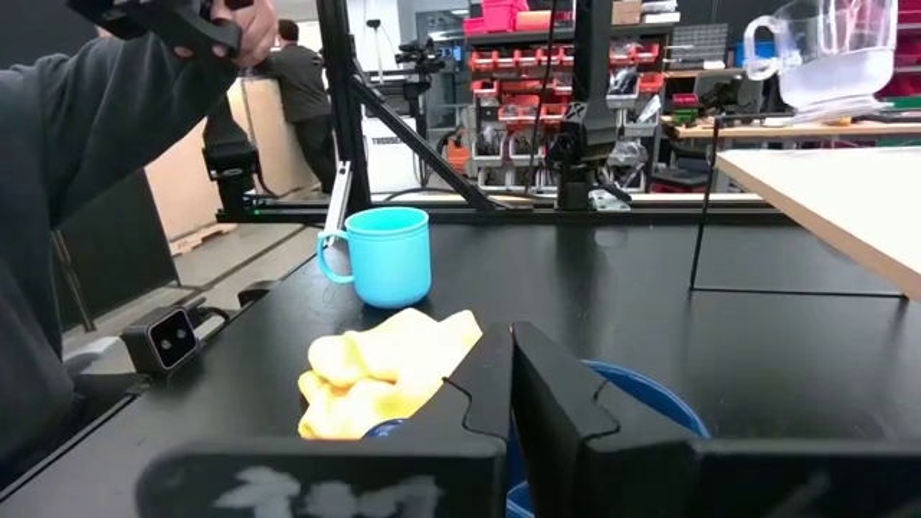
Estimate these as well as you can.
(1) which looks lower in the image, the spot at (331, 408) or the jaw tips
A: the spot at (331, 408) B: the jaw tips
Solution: A
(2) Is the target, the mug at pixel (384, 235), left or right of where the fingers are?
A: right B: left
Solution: B
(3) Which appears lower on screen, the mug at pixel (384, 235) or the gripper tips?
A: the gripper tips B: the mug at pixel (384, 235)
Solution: A
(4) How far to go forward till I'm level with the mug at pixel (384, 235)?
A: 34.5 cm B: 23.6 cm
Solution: A
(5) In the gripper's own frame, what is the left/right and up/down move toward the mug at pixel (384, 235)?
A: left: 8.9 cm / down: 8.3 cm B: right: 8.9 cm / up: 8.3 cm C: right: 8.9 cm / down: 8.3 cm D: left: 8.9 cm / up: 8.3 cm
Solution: A
